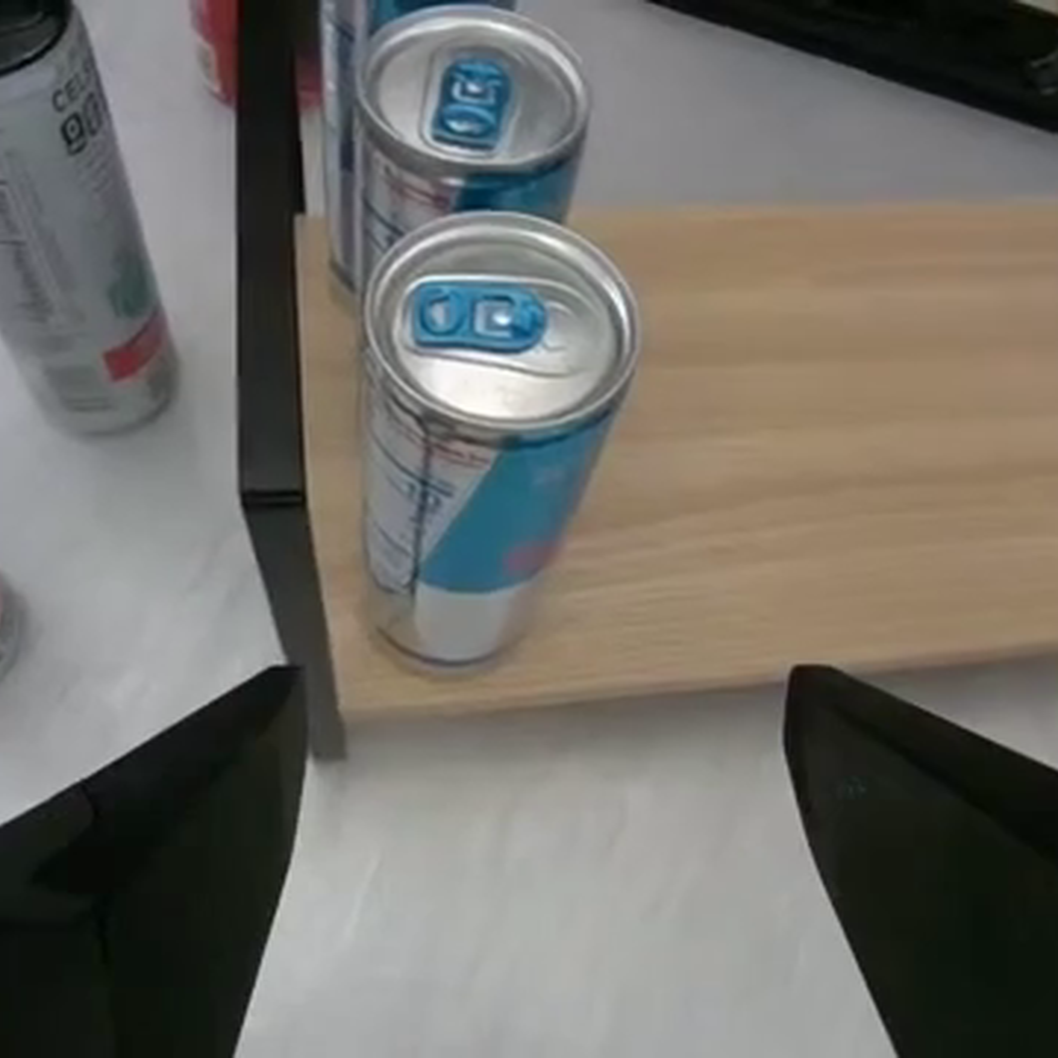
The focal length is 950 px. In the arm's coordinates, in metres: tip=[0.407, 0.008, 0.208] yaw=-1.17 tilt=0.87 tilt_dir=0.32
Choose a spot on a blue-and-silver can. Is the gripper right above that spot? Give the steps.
Blue-and-silver can: pixel (498, 318)
Spot straight below the gripper: (416, 940)
Gap right in the picture ~ 0.001 m
Gap up in the picture ~ 0.087 m
Picture right, in the arm's axes = (cos(yaw), sin(yaw)) = (cos(-1.17), sin(-1.17)) = (0.390, -0.921)
Picture up, in the arm's axes = (-sin(yaw), cos(yaw)) = (0.921, 0.390)
Move = gap right * picture right + gap up * picture up = 0.001 * (0.390, -0.921) + 0.087 * (0.921, 0.390) = (0.081, 0.033) m
Target = tip + move = (0.407, 0.008) + (0.081, 0.033) = (0.488, 0.041) m
Length of the move = sqrt(0.081**2 + 0.033**2) = 0.087 m
Lined up (within 0.02 m)? 0.087 >= 0.02, so no
